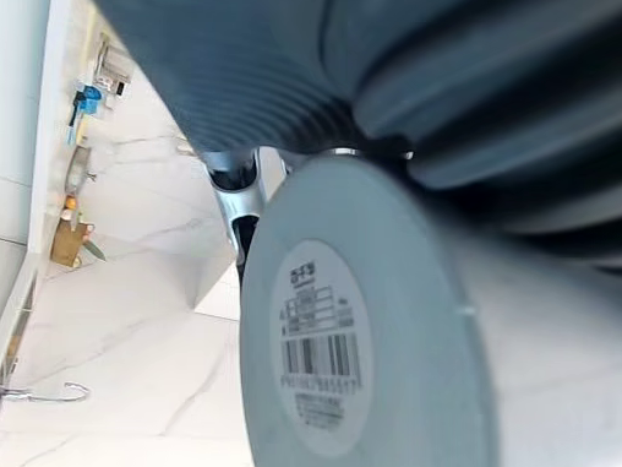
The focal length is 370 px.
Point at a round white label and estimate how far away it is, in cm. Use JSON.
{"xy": [321, 338], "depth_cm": 8.1}
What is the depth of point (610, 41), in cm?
4.9
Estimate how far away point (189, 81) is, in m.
0.072
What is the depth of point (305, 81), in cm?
6.6
